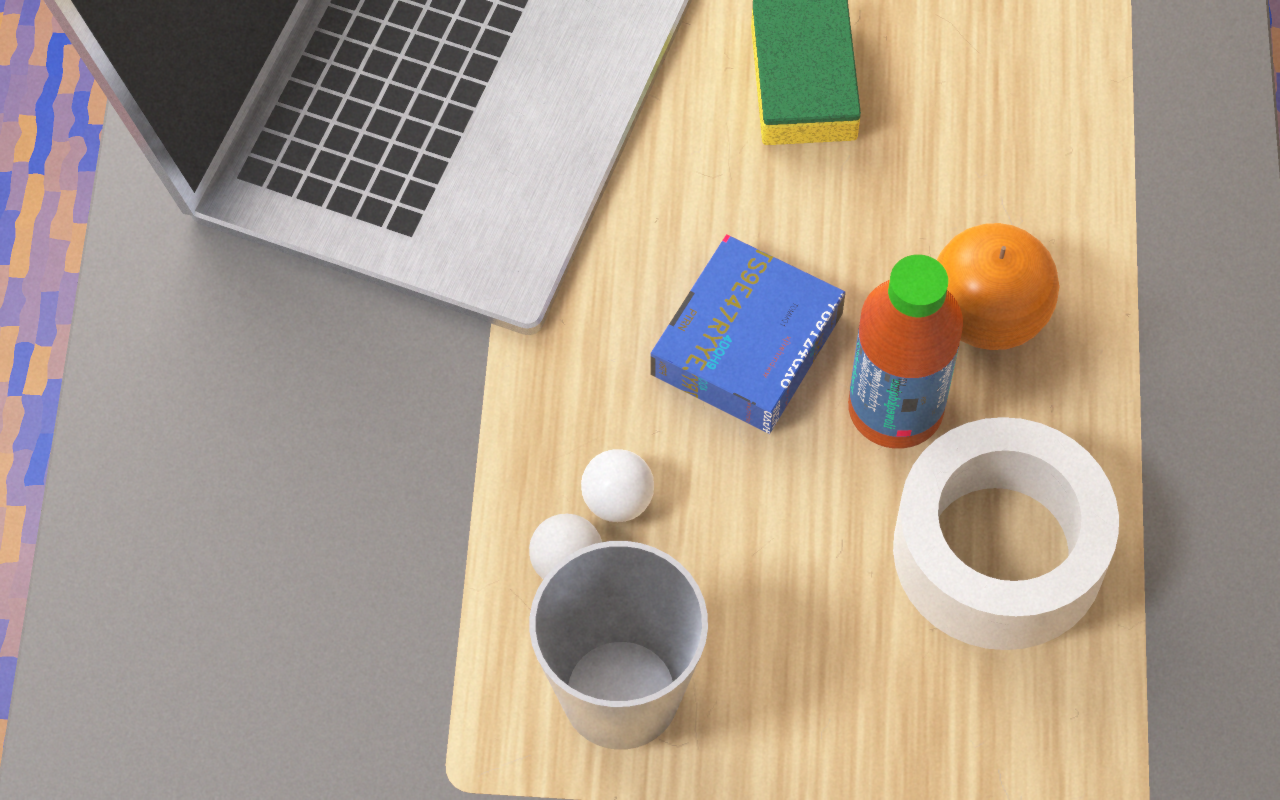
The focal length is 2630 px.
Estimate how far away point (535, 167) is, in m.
1.538
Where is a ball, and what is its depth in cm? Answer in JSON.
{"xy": [617, 485], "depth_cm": 141.6}
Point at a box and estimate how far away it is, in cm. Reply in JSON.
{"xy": [747, 333], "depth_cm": 146.9}
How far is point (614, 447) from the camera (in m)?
1.469
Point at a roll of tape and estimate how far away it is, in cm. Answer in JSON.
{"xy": [1030, 473], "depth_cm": 143.1}
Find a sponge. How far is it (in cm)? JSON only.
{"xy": [805, 71], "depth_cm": 154.7}
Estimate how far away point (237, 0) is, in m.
1.521
